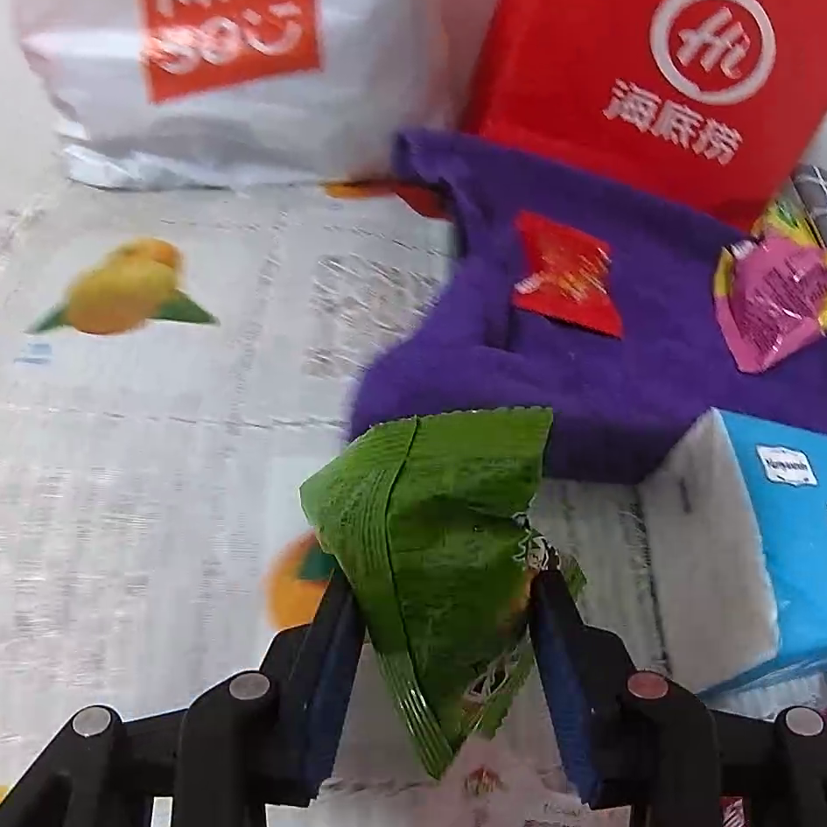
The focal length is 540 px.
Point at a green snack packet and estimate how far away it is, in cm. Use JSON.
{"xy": [418, 509], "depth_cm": 11.0}
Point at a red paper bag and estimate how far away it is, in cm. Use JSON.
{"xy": [676, 31], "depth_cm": 22.0}
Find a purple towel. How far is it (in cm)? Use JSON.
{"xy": [622, 414], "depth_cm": 18.4}
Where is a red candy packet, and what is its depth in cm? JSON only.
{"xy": [569, 264], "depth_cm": 25.3}
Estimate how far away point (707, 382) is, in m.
0.261
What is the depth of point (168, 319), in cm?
20.2
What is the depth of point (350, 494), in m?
0.117
